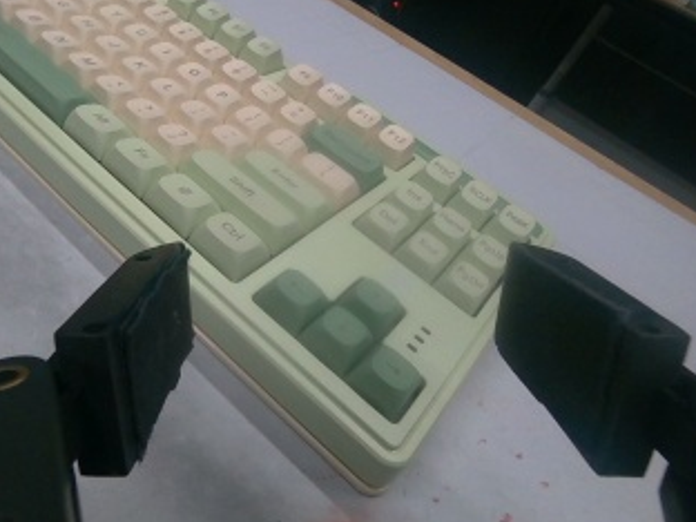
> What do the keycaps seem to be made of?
They seem to be made of plastic.
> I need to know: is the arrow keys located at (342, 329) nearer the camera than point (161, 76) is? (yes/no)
Yes.
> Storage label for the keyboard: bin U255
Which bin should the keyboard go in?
The keyboard should go in bin U255.
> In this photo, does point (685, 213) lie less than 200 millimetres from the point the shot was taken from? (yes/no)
No.
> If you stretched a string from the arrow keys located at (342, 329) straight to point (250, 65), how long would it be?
Around 159 millimetres.
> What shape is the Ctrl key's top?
It is roughly square with rounded corners.
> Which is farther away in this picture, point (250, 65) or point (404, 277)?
Point (250, 65).
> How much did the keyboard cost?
Can't tell from the photo.
